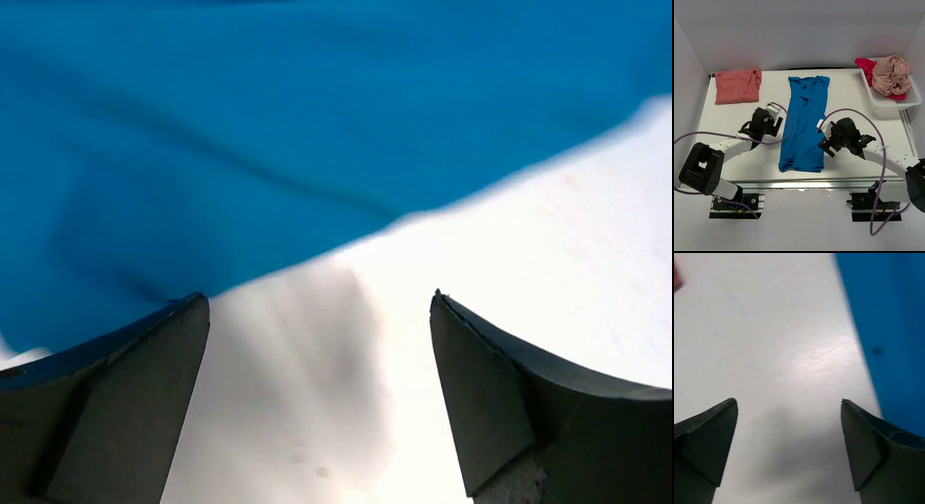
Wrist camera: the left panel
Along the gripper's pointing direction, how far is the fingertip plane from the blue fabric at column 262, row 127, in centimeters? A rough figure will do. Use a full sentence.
Along the gripper's pointing direction, the blue fabric at column 262, row 127 lies ahead of the fingertips by 8 centimeters.

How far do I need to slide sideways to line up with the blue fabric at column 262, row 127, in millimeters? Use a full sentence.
The sideways correction needed to align the end effector with the blue fabric at column 262, row 127 is 27 millimeters left.

